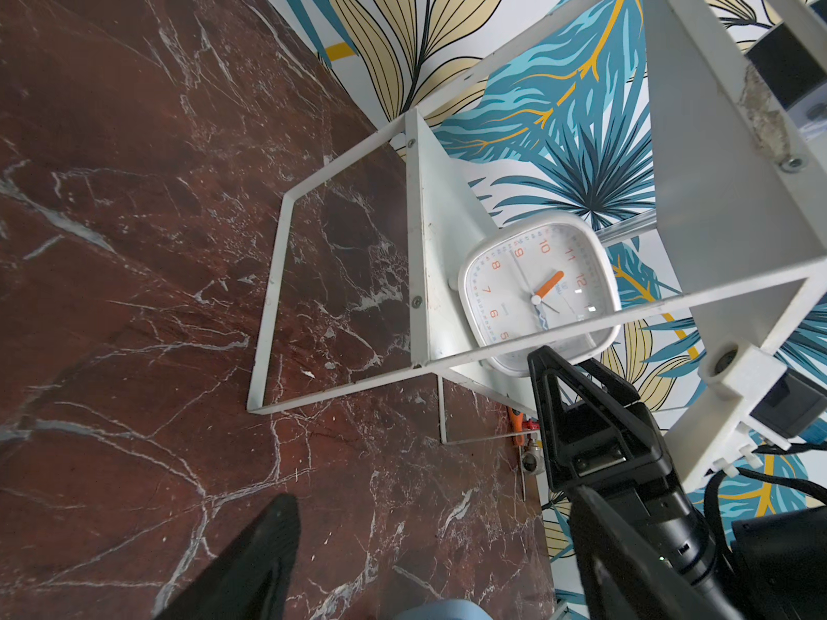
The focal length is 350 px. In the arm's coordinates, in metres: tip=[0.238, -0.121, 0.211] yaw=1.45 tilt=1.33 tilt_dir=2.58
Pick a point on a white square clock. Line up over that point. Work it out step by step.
White square clock: at (538, 292)
Spot straight below the gripper: (98, 532)
Gap right in the picture: about 0.100 m
Gap up in the picture: about 0.126 m
Picture right, in the arm's axes = (cos(yaw), sin(yaw)) = (cos(1.45), sin(1.45)) = (0.121, 0.993)
Picture up, in the arm's axes = (-sin(yaw), cos(yaw)) = (-0.993, 0.121)
Move = gap right * picture right + gap up * picture up = 0.100 * (0.121, 0.993) + 0.126 * (-0.993, 0.121) = (-0.113, 0.115) m
New position = tip + move = (0.238, -0.121) + (-0.113, 0.115) = (0.125, -0.006) m
Distance to move = sqrt((-0.113)^2 + 0.115^2) = 0.161 m
Lined up to begin with (within 0.02 m)? 0.161 >= 0.02, so no
